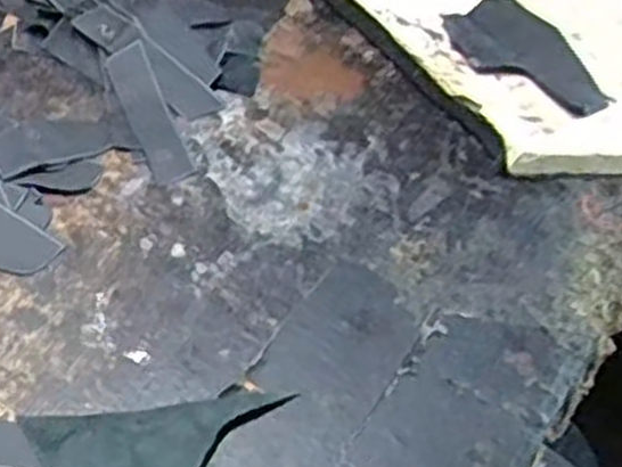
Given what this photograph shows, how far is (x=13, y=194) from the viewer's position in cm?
53.3

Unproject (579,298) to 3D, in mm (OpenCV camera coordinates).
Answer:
(157, 42, 556)

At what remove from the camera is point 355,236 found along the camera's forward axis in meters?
0.566

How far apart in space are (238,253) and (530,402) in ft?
0.615

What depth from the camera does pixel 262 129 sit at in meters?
0.627

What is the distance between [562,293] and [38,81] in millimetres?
382

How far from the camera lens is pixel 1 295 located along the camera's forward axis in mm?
490

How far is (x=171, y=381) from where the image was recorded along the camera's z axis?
1.541 ft

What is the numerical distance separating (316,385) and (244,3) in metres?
0.374

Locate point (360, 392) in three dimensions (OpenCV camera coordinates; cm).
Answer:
(2.6, 8.8, 48.5)

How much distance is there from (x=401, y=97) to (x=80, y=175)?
24.5cm

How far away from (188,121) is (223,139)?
28 millimetres

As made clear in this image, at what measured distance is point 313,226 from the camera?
0.569 m

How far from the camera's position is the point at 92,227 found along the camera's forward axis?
53.9cm

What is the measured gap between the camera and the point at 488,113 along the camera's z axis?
2.119 feet

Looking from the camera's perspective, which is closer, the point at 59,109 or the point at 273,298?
the point at 273,298

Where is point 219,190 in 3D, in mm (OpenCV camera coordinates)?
(-62, -27, 579)

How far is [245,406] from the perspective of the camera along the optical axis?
0.452 meters

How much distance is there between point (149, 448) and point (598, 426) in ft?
1.805
